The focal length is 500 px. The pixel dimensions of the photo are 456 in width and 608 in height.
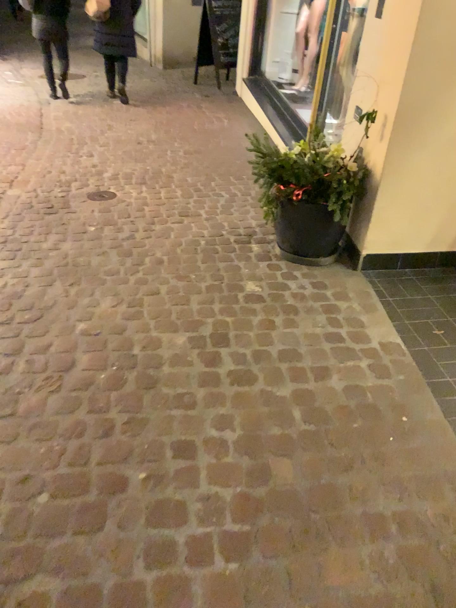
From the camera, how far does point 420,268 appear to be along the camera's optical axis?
2.66 metres

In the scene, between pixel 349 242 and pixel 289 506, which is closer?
pixel 289 506

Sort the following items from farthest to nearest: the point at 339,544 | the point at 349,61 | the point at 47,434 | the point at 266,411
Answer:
the point at 349,61
the point at 266,411
the point at 47,434
the point at 339,544

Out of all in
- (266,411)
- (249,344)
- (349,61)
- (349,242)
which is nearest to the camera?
(266,411)

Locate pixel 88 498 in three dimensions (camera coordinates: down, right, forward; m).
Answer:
(0.56, -0.39, 1.40)

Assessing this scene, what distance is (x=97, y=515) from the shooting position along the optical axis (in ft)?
4.47

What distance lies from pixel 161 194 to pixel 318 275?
1485mm

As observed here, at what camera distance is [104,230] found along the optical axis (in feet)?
9.97

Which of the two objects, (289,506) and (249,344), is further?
(249,344)

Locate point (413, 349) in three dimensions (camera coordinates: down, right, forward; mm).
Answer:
(213, 769, 2080)

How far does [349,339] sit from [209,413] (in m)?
0.74

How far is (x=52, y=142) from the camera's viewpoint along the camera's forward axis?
466 centimetres

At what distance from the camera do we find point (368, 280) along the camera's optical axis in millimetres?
2611

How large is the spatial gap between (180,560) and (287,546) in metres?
0.28

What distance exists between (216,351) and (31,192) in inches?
89.2

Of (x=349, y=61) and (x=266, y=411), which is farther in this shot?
(x=349, y=61)

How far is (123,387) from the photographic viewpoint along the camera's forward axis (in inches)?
71.4

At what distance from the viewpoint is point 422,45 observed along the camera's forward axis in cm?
214

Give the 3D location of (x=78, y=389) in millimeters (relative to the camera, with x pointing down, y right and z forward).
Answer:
(327, -528, 1790)

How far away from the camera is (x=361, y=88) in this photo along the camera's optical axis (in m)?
2.47

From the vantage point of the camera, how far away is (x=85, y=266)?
103 inches

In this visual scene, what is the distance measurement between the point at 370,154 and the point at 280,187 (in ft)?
1.52

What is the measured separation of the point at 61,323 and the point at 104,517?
1.01m
